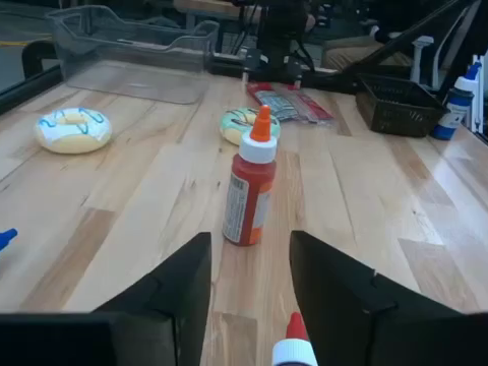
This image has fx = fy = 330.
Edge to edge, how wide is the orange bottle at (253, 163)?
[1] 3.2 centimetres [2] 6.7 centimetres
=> 1
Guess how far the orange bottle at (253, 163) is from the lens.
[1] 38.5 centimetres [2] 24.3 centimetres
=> 2
